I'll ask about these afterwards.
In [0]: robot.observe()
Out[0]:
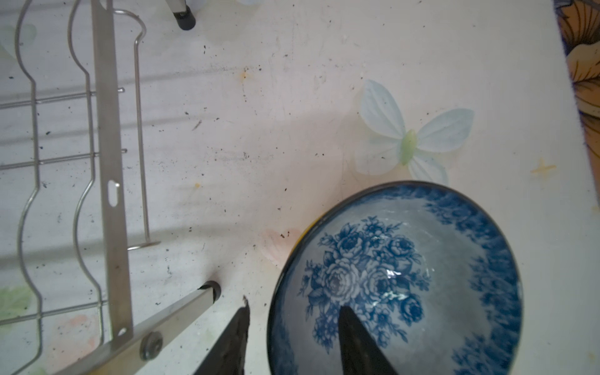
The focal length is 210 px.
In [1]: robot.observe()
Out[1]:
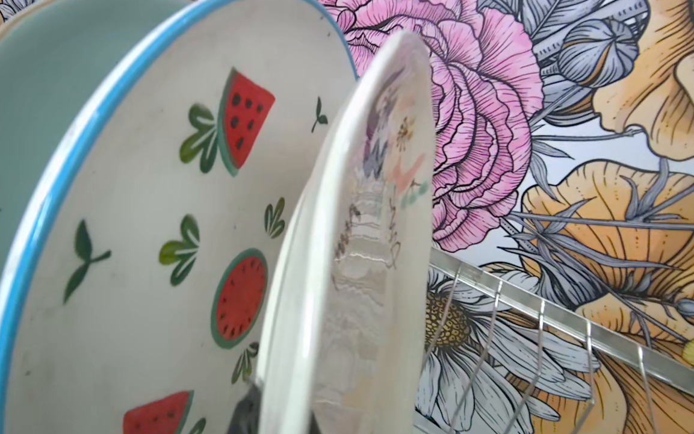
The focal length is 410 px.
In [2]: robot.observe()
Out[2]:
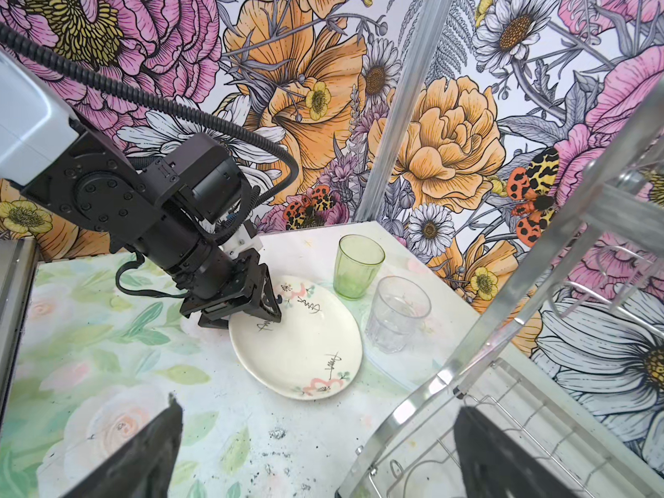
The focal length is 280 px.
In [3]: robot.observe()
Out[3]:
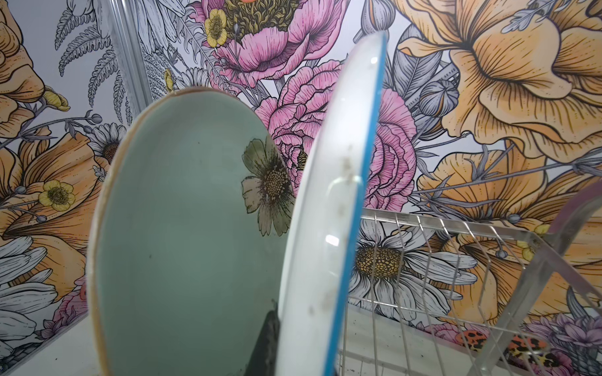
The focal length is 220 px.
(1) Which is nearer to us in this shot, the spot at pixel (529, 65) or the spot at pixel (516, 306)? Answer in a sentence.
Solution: Comparing the spot at pixel (529, 65) with the spot at pixel (516, 306), the nearer to the camera is the spot at pixel (516, 306).
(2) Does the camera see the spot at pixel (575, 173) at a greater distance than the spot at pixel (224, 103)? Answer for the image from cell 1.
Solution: yes
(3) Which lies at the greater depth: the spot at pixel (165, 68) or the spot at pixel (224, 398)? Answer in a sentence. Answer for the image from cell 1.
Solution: Comparing the spot at pixel (165, 68) with the spot at pixel (224, 398), the object at greater depth is the spot at pixel (224, 398).
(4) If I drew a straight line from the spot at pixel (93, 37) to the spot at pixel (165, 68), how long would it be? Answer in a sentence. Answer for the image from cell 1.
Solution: The distance from the spot at pixel (93, 37) to the spot at pixel (165, 68) is 2.0 inches.
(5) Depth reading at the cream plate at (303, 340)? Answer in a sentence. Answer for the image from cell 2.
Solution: The distance between the lens and the cream plate at (303, 340) is 16.3 inches.
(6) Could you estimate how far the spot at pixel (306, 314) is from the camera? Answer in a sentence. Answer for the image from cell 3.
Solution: As far as I can tell, the spot at pixel (306, 314) is 2.2 inches from the camera.
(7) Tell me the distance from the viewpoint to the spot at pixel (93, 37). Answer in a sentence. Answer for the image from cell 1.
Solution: The range from the camera to the spot at pixel (93, 37) is 4.5 inches.
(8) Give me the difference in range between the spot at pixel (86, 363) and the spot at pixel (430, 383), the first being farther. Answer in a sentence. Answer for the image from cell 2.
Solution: From the camera, the spot at pixel (86, 363) is more distant than the spot at pixel (430, 383) by 3.2 inches.
